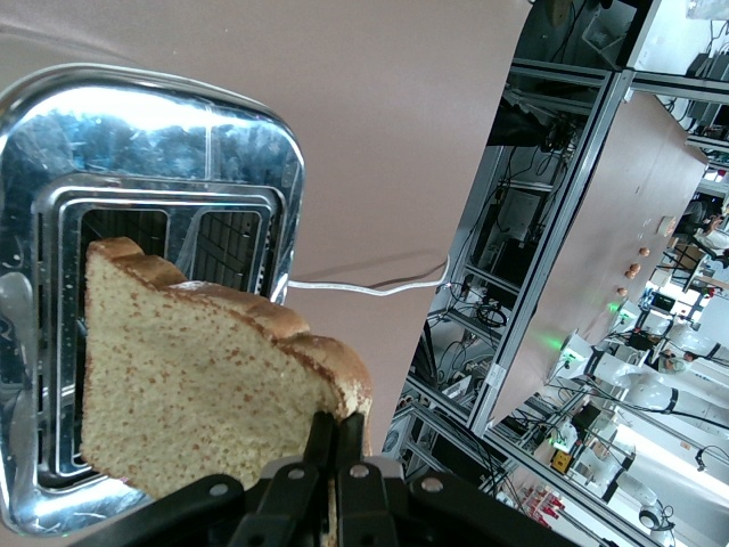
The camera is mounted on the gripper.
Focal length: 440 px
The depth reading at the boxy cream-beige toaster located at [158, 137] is 184 millimeters.
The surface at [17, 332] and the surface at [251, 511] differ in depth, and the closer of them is the surface at [251, 511].
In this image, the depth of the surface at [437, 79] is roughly 569 millimeters.
